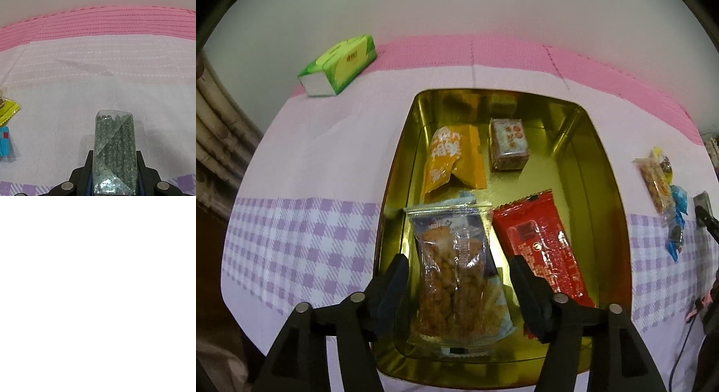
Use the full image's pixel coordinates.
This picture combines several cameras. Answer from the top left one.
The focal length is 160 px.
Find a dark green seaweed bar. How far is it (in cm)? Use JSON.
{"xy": [115, 146], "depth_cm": 10.0}
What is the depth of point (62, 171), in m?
0.122
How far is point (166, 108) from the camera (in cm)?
16.1
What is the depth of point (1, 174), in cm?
11.4
